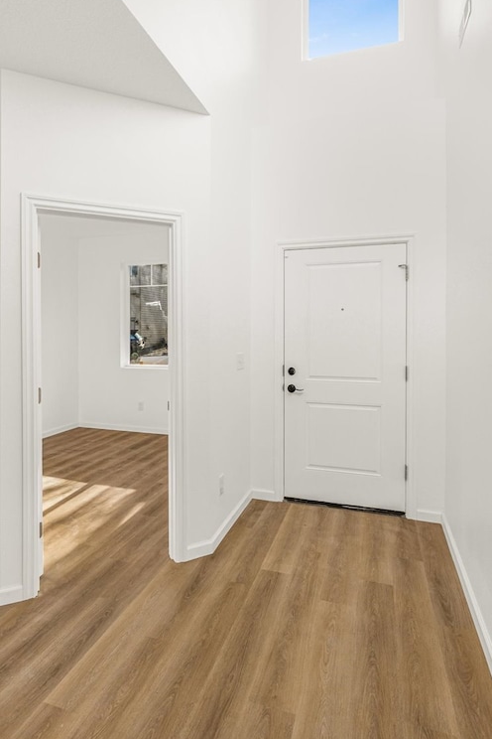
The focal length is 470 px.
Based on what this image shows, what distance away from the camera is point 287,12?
3.77 meters

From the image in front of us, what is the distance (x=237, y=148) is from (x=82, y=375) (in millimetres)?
4411

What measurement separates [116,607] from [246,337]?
6.49 ft

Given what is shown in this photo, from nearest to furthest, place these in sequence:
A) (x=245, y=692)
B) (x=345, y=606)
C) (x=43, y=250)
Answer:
(x=245, y=692), (x=345, y=606), (x=43, y=250)

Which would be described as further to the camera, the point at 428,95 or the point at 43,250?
the point at 43,250

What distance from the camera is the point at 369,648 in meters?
2.19

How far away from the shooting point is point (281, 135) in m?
3.57

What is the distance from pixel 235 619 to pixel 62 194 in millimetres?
2302

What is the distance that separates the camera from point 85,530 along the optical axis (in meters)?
3.28

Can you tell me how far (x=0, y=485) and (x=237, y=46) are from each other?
3116 mm

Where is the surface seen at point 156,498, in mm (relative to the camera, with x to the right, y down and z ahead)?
(-750, 1053, 3949)

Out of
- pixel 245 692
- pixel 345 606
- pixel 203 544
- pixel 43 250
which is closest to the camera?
pixel 245 692

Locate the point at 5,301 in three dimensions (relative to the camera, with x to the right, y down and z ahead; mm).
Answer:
(-1213, -345, 2286)

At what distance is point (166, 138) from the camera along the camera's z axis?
2.62m

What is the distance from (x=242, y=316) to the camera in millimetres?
3498

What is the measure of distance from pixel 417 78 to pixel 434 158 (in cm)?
73

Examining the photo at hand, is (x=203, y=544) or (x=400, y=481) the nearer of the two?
(x=203, y=544)

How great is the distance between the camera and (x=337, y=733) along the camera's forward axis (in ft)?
5.75

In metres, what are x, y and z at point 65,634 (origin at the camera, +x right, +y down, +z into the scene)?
(-0.83, 1.21, 2.22)

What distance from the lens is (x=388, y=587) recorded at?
8.75 ft

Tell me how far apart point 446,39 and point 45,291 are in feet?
16.5

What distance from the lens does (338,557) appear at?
9.75ft

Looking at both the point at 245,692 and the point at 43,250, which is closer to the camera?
the point at 245,692
